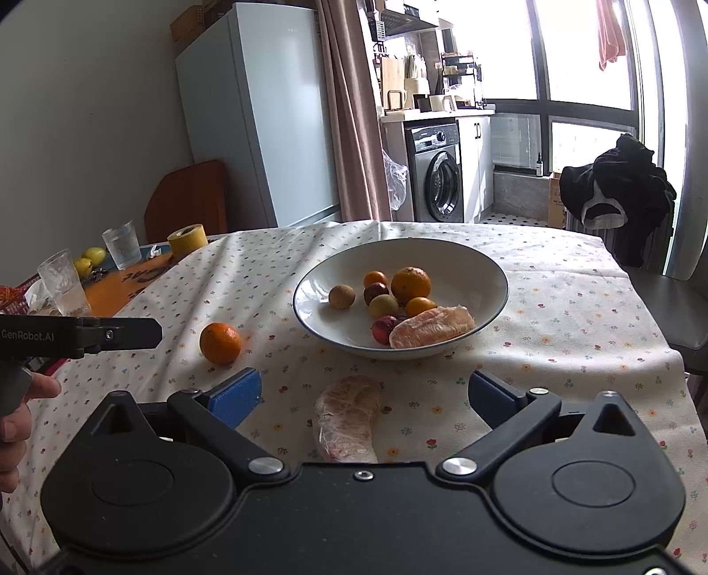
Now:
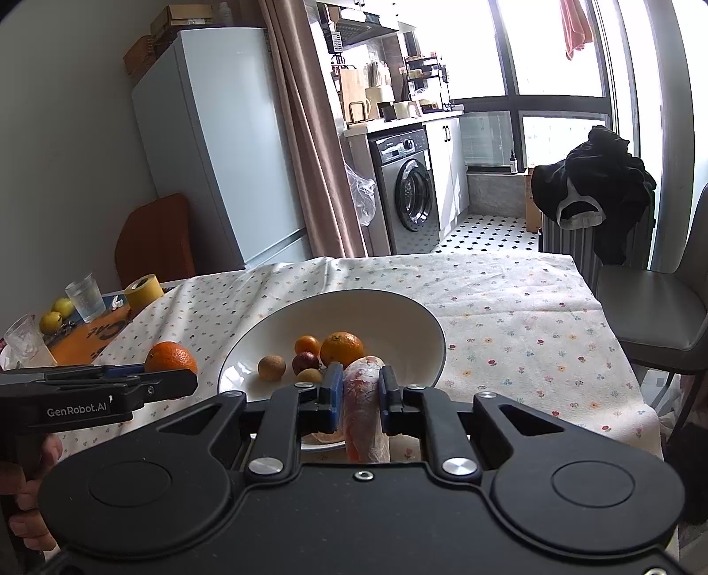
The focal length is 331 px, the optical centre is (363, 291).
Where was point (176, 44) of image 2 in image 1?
[230, 14]
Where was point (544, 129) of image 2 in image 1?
[569, 139]
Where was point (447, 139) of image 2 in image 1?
[478, 137]
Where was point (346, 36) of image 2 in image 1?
[387, 26]
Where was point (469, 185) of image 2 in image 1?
[494, 183]
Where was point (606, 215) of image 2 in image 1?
[627, 218]
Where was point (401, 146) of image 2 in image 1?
[434, 138]
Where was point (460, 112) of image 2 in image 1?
[492, 111]
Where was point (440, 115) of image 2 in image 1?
[472, 112]
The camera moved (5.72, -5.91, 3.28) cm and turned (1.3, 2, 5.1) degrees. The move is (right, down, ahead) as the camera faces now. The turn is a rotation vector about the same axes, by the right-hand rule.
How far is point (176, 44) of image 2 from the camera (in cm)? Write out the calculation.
Same point in image 1: (230, 14)
Lens distortion: too large to triangulate
Estimated depth ~ 71.3 cm
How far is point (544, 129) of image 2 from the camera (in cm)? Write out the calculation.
Same point in image 1: (569, 139)
Lens distortion: too large to triangulate
Estimated depth ~ 211.3 cm
